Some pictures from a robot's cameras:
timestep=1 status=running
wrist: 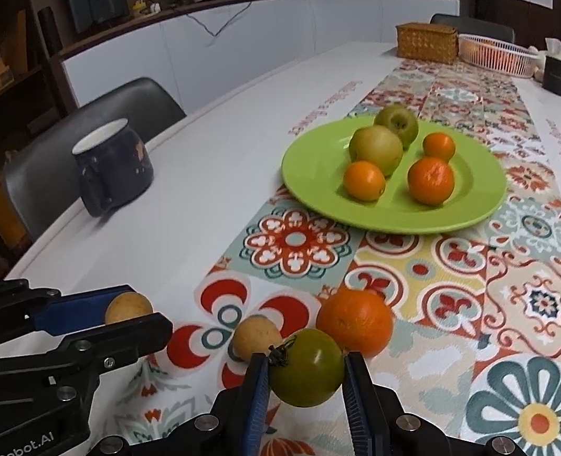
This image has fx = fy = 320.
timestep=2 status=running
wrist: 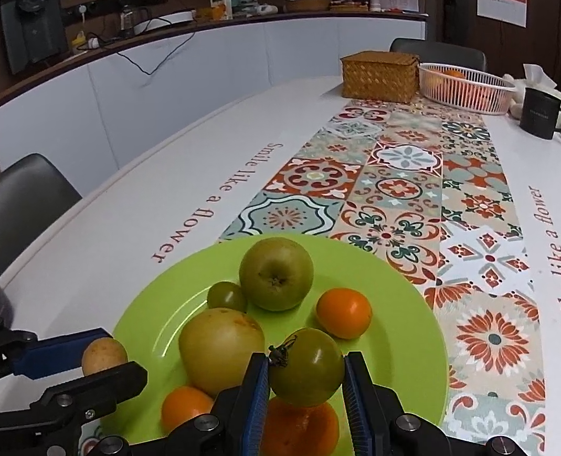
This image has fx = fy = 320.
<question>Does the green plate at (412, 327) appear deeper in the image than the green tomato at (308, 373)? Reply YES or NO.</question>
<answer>YES</answer>
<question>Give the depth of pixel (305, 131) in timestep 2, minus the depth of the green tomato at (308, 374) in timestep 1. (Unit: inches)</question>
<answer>16.7</answer>
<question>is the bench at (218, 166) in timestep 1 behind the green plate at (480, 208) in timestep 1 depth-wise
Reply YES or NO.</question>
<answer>YES</answer>
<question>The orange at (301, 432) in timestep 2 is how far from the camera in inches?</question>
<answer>4.7</answer>
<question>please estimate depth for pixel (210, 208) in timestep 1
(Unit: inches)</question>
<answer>12.4</answer>
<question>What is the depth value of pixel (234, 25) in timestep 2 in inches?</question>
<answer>55.1</answer>
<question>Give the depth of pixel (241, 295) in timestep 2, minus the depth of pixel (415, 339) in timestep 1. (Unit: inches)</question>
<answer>1.5</answer>
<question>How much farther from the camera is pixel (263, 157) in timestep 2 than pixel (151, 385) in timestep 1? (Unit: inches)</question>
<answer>10.6</answer>
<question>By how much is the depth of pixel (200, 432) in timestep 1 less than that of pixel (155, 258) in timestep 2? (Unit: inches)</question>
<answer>9.0</answer>
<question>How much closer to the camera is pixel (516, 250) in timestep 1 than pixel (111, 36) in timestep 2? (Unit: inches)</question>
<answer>37.7</answer>
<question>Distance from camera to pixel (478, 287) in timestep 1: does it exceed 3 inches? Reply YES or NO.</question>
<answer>YES</answer>
